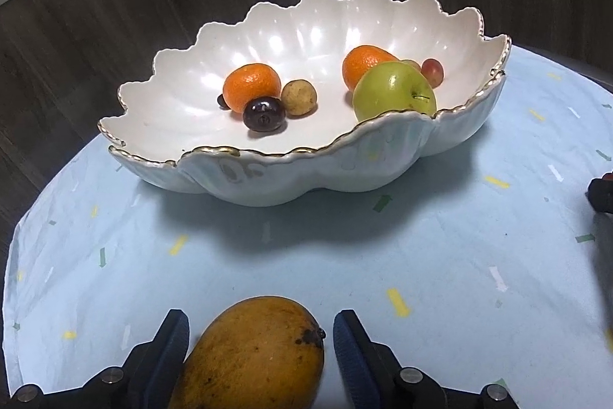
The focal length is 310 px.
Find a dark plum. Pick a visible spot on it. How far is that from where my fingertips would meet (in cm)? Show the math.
Where the fingertips would meet: pixel (260, 317), depth ≈ 13.1 cm
Dark plum: pixel (263, 112), depth ≈ 19.4 cm
Ahead = object depth - fingertip depth = 19.4 - 13.1 = 6.3 cm
Right of the fingertips ≈ 0.2 cm
Down from the fingertips ≈ -11.7 cm
Distance = sqrt(ahead^2 + right^2 + down^2) = sqrt(6.3^2 + 0.2^2 + (-11.7)^2) = 13.3 cm
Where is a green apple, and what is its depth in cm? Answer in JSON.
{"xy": [393, 93], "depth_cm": 13.4}
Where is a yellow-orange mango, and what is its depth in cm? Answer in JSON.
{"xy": [246, 378], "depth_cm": 8.9}
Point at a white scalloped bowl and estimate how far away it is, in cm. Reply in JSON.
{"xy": [294, 177], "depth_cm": 11.5}
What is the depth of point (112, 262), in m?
0.187
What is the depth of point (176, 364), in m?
0.098
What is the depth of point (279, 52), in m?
0.271
